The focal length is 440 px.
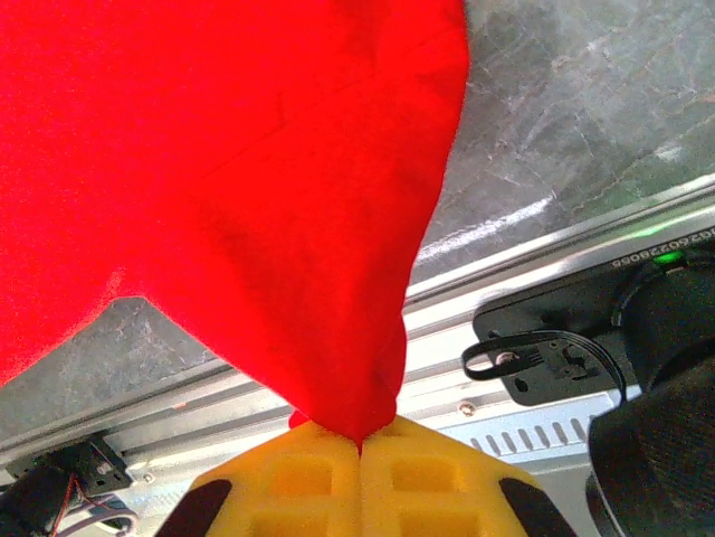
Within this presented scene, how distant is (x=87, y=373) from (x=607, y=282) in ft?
1.373

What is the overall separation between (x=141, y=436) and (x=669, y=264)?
0.445 meters

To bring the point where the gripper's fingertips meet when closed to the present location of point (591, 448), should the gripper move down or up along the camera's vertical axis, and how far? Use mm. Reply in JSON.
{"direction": "down", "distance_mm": 20}

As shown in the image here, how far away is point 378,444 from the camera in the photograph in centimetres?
7.3

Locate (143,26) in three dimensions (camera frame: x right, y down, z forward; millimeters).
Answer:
(-92, -100, 182)

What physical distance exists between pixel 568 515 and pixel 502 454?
0.070 meters

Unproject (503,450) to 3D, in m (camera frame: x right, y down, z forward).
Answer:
(0.094, 0.124, 0.290)

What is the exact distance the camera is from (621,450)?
0.122 m

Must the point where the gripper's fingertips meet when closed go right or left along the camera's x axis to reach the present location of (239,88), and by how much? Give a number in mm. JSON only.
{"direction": "left", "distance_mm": 52}

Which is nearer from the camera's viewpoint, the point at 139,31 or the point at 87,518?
the point at 139,31

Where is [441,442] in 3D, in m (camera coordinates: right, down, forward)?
(0.014, 0.030, 0.074)

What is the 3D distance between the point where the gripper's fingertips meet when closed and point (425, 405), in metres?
0.209

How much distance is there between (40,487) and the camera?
449 millimetres

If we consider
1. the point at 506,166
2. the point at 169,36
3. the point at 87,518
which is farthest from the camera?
the point at 87,518

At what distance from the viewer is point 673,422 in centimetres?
11.5

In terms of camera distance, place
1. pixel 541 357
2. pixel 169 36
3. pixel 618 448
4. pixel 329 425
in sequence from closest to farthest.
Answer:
pixel 329 425, pixel 618 448, pixel 169 36, pixel 541 357

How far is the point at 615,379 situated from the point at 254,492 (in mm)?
232

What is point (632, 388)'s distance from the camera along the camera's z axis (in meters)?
0.135

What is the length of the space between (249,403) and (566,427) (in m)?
0.228

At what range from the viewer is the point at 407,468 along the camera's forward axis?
0.231 ft

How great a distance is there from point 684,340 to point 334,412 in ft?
0.467

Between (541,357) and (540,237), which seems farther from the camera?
(541,357)

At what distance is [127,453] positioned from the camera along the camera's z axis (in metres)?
0.439

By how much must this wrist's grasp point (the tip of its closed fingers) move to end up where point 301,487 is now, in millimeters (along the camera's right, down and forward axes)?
(-10, 2, -21)

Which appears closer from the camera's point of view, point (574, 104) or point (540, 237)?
point (574, 104)

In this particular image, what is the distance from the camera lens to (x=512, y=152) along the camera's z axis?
203 millimetres

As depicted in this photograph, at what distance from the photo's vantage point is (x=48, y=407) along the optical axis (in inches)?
17.35
